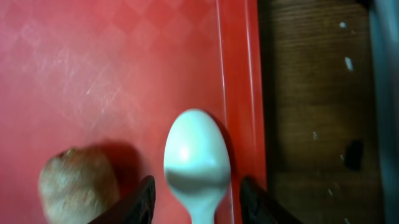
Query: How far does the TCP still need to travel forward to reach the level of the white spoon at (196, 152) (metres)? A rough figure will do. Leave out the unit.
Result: 0.01
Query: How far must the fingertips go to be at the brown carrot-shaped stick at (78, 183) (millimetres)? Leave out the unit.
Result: 52
